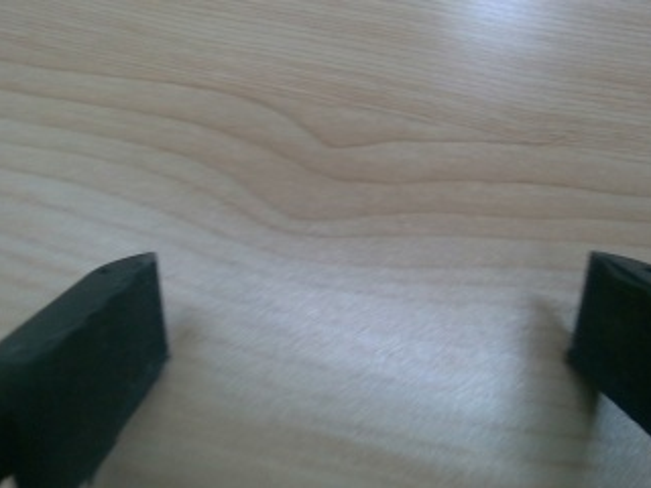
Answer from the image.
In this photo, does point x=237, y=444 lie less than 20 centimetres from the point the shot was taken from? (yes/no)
Yes

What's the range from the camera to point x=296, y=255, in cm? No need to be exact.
11 centimetres

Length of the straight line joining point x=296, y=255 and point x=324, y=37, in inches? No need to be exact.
3 inches

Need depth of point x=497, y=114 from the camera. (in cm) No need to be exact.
13 centimetres

